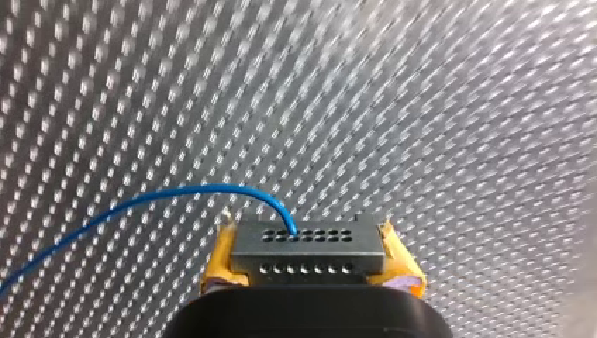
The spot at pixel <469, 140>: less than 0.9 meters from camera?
yes
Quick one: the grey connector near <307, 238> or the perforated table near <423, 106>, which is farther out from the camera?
perforated table
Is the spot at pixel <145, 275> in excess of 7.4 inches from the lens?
yes
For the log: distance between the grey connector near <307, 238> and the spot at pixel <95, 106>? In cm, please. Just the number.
26.9
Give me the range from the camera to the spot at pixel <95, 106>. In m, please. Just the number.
0.325
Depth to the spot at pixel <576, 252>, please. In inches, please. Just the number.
18.7
